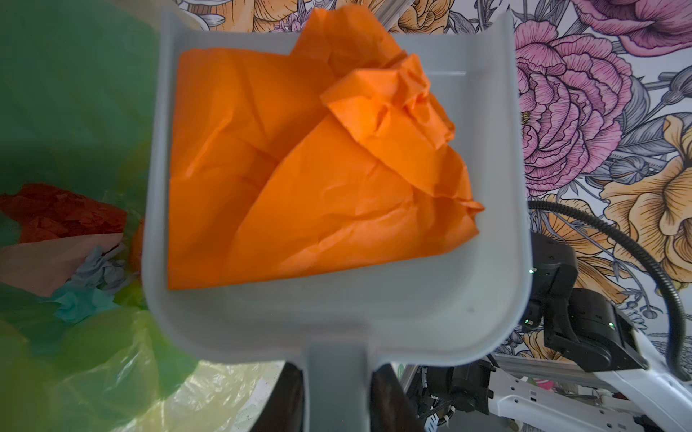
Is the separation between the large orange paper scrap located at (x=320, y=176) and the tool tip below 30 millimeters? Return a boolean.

false

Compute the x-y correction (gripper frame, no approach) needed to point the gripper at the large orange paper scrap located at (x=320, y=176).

left: 4 millimeters, then up: 63 millimeters

